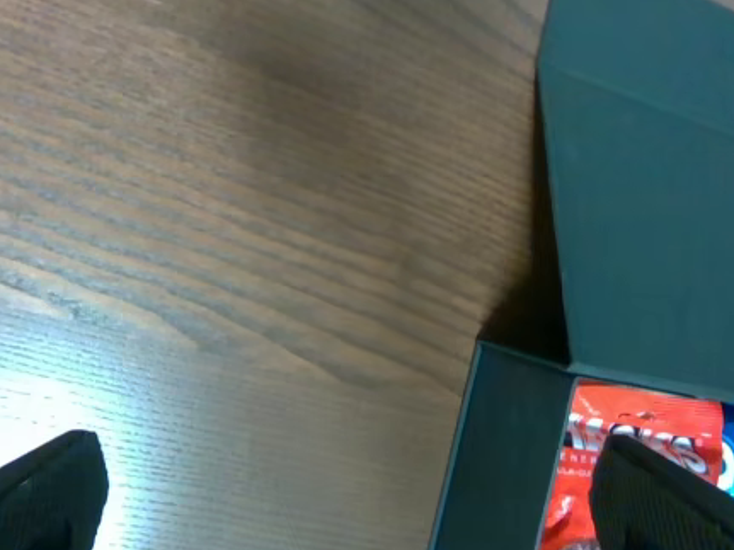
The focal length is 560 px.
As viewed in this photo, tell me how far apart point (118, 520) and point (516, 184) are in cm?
27.6

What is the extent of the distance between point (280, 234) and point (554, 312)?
0.172 meters

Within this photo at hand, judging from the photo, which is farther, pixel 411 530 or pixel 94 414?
pixel 411 530

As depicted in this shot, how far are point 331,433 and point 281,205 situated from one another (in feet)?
0.407

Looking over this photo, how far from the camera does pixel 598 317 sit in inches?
10.15

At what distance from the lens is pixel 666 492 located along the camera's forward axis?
7.6 centimetres

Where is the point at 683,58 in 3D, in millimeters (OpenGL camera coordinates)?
(201, 138, -354)

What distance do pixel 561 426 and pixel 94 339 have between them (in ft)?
0.712

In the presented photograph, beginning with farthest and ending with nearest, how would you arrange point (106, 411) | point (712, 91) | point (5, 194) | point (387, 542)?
point (712, 91)
point (387, 542)
point (106, 411)
point (5, 194)

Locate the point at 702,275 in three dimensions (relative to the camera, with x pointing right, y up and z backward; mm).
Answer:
(179, 0, -301)

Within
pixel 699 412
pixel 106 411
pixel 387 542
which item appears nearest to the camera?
pixel 106 411

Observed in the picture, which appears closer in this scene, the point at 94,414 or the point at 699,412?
the point at 94,414

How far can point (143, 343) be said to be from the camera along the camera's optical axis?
0.864 feet

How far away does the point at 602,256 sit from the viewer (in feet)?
0.904

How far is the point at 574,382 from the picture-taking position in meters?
0.246

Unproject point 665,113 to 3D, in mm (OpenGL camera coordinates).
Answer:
(185, 101, -349)

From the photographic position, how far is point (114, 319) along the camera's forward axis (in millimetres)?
258

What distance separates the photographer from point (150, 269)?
262 millimetres

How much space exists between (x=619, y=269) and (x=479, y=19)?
15.6 cm

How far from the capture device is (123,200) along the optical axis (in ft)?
0.838

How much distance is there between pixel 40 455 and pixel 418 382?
247 millimetres

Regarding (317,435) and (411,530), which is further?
(411,530)

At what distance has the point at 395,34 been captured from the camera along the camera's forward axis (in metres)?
0.293
